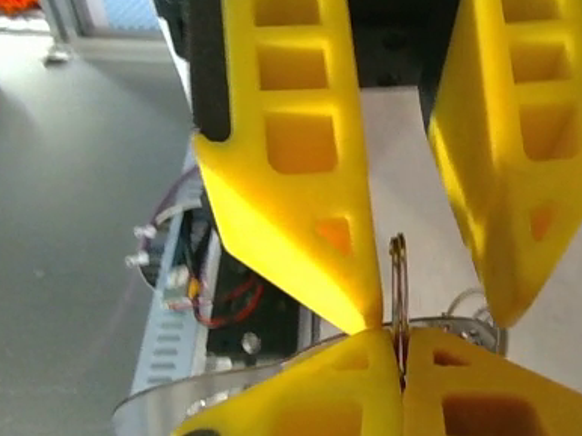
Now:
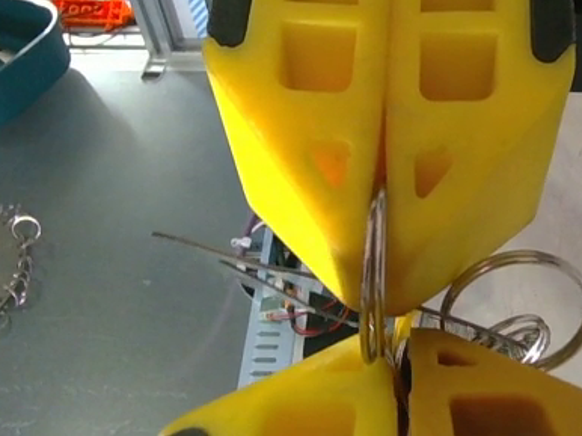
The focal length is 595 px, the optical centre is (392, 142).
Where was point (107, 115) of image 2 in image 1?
[3, 101]
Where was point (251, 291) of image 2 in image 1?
[153, 282]
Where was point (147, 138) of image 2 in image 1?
[47, 125]
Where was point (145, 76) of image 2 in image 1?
[49, 62]
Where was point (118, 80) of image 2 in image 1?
[18, 66]
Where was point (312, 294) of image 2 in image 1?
[219, 284]
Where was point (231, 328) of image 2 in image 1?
[130, 320]
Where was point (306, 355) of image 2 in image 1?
[210, 346]
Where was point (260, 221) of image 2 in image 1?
[166, 211]
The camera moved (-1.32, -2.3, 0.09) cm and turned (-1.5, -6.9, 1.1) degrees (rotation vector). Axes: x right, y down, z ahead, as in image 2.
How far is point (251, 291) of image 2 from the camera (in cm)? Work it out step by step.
Match in image 1: (153, 282)
Lens distortion: small
Corrected for the turn = (153, 282) rotated by (1.5, 6.9, -1.1) degrees = (236, 264)
Shift in y = 264 - 291 = -27 px
Pixels from centre = 264 - 142 = 122 px
Depth = (focal length * move down - pixels from centre * move ahead) / shift = (595 * (-2.3) - 122 * 0.09) / (-27) = (-1368.5 - 10.98) / (-27) = -1379.48 / (-27) = 51.1 cm
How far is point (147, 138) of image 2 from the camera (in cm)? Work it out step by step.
Match in image 1: (47, 125)
Lens distortion: small
Corrected for the turn = (47, 125) rotated by (1.5, 6.9, -1.1) degrees = (136, 116)
Shift in y = 116 - 138 = -22 px
Pixels from centre = 116 - 142 = -26 px
Depth = (focal length * move down - pixels from centre * move ahead) / shift = (595 * (-2.3) - (-26) * 0.09) / (-22) = (-1368.5 - (-2.34)) / (-22) = -1366.16 / (-22) = 62.1 cm
